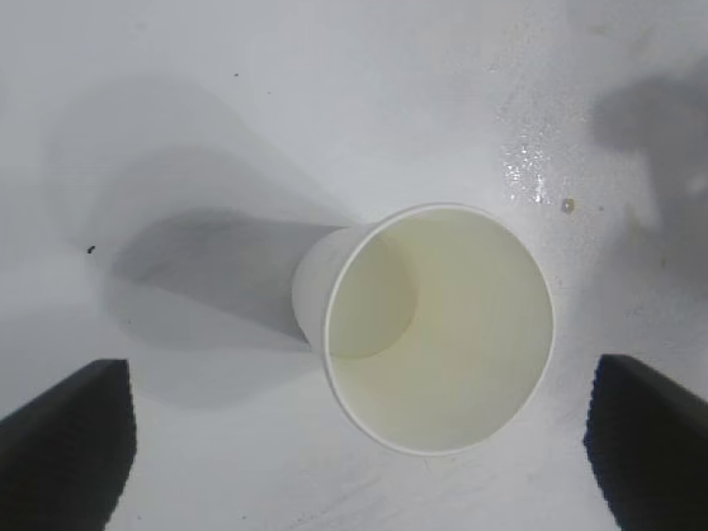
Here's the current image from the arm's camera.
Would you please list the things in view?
A cup, a pale surface with small specks and shiny spots, shadows, and two dark gripper fingers

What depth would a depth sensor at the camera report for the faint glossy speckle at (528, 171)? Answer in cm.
Roughly 26.6 cm.

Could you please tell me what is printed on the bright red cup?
The cup is actually plain off-white, with no print visible on it.

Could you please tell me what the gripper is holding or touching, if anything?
Nothing, as far as can be seen

